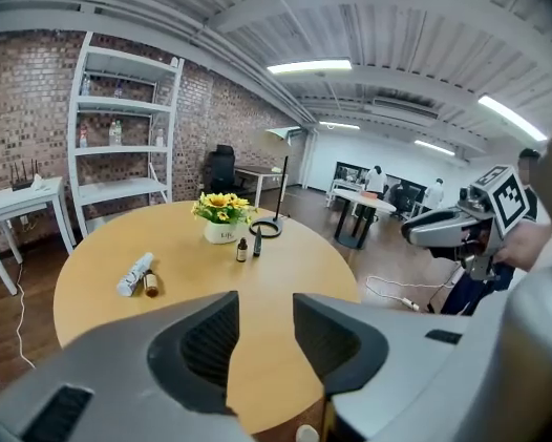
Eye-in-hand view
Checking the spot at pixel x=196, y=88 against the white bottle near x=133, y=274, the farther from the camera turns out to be the spot at pixel x=196, y=88.
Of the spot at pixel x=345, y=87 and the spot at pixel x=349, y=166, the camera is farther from the spot at pixel x=349, y=166.
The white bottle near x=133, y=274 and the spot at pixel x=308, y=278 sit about 0.48m from each other.
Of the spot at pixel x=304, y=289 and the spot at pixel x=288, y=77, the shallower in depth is the spot at pixel x=304, y=289.
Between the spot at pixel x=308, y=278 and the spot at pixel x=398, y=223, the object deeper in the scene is the spot at pixel x=398, y=223.
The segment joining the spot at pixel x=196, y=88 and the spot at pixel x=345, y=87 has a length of 3.12m.
